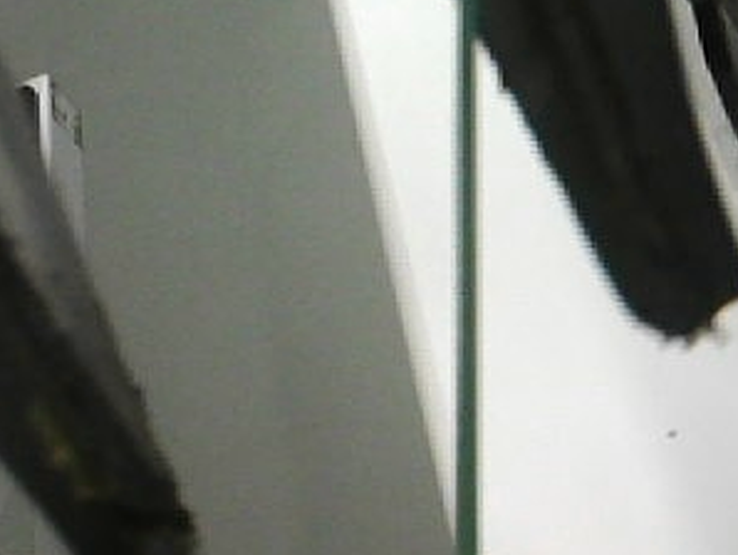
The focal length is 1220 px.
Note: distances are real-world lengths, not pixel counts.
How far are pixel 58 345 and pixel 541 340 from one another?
228 millimetres

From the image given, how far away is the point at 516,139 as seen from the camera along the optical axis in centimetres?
37.5

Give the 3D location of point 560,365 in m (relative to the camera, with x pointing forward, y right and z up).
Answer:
(0.319, 0.051, -0.023)

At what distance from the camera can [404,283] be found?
359 millimetres

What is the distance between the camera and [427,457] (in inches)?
12.75

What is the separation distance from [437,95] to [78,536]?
30.6cm

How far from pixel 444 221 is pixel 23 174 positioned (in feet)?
0.806

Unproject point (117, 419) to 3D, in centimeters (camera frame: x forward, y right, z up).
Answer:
(11.3, -2.3, -1.3)

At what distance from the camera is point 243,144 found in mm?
1605

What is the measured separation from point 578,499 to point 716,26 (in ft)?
0.457

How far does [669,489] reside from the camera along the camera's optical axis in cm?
28.6

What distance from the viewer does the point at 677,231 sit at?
0.109 metres

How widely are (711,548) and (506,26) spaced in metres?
0.191

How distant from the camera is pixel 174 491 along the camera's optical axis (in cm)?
11.5

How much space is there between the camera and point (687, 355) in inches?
12.04

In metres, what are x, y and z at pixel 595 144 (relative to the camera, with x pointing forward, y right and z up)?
(0.110, 0.021, 0.012)

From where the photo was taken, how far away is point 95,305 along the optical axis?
0.424ft

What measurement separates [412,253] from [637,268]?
0.253 m
